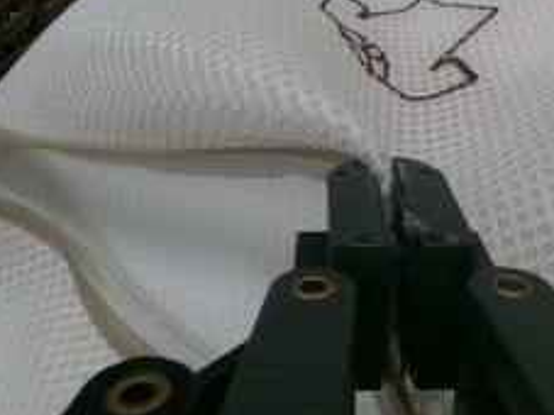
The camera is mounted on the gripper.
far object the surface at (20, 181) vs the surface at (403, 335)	The surface at (20, 181)
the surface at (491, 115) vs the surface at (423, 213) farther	The surface at (491, 115)
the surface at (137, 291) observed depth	14.3 cm
